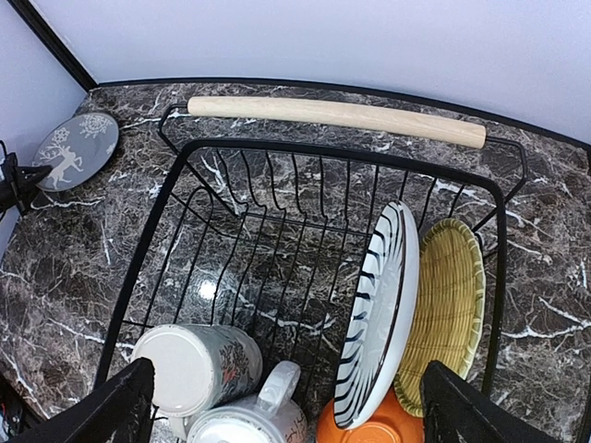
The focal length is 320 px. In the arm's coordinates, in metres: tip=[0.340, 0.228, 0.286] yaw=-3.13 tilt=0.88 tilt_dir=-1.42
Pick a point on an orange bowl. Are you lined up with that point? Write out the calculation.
Orange bowl: at (391, 425)
Spot straight below the gripper: (329, 362)
Error right in the image ≈ 0.058 m
Error up in the image ≈ -0.062 m
Image right, in the arm's axes = (cos(yaw), sin(yaw)) = (cos(-3.13), sin(-3.13)) = (-1.000, -0.012)
Image up, in the arm's axes = (-sin(yaw), cos(yaw)) = (0.012, -1.000)
Move = error right * image right + error up * image up = 0.058 * (-1.000, -0.012) + (-0.062) * (0.012, -1.000) = (-0.059, 0.061) m
Goal = tip + move = (0.340, 0.228) + (-0.059, 0.061) = (0.281, 0.289) m
Distance to move = sqrt((-0.059)^2 + 0.061^2) = 0.085 m
Lined up (within 0.02 m)? 0.085 >= 0.02, so no
